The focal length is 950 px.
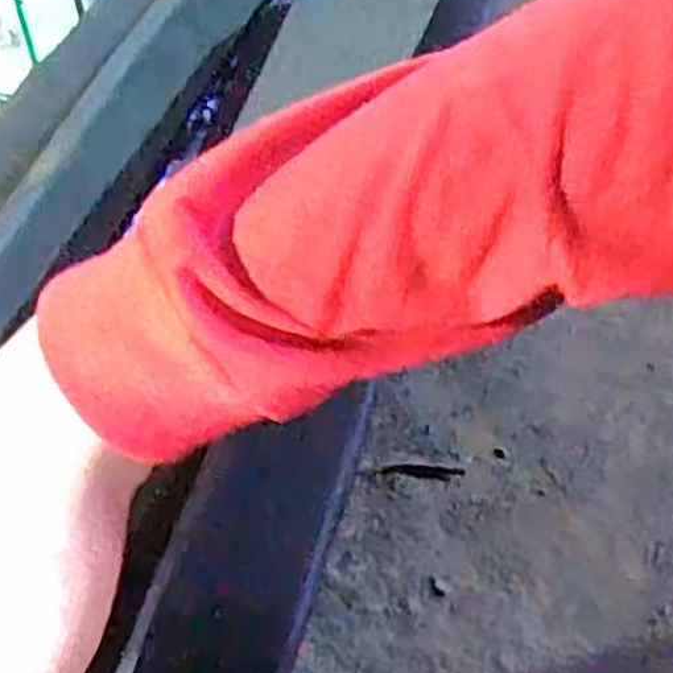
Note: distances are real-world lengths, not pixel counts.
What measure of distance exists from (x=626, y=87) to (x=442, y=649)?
0.447 m

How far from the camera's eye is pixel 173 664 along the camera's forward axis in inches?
22.26

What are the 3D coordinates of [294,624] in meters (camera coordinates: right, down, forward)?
(-0.026, 0.172, 0.593)

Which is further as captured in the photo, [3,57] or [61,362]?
[3,57]

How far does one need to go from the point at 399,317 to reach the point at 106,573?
3.39 inches

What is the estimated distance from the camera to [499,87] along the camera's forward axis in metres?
0.206

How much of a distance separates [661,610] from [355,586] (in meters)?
0.186

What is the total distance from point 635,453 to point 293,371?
50.2cm

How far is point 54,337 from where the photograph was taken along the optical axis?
207 mm

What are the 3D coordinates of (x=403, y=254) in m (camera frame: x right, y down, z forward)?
(0.015, -0.019, 0.212)

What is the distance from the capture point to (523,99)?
0.206 m

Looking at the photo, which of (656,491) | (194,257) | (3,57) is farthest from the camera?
(3,57)

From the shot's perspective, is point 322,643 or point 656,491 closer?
point 322,643

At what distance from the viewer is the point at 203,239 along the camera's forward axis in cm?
20.5

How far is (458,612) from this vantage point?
0.600 meters

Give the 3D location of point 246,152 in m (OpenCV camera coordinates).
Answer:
(-0.022, -0.044, 0.225)

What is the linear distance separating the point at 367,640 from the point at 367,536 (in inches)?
2.56

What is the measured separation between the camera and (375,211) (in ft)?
0.674

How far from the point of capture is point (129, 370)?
0.205 meters

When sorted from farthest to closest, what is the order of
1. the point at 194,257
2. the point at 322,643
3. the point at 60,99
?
1. the point at 322,643
2. the point at 60,99
3. the point at 194,257

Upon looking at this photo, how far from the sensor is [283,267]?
0.208m

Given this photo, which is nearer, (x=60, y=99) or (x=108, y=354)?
(x=108, y=354)

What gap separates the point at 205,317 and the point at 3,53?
0.755 metres
